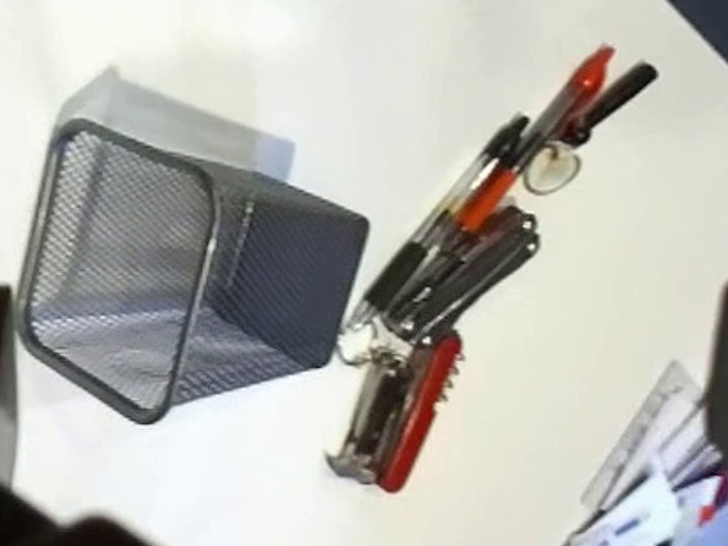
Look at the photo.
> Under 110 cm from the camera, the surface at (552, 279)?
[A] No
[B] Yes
[B] Yes
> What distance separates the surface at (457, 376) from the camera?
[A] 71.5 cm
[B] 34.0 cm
[A] 71.5 cm
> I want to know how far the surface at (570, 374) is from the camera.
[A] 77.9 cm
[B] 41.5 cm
[A] 77.9 cm
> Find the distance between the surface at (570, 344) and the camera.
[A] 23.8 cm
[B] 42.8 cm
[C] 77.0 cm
[C] 77.0 cm
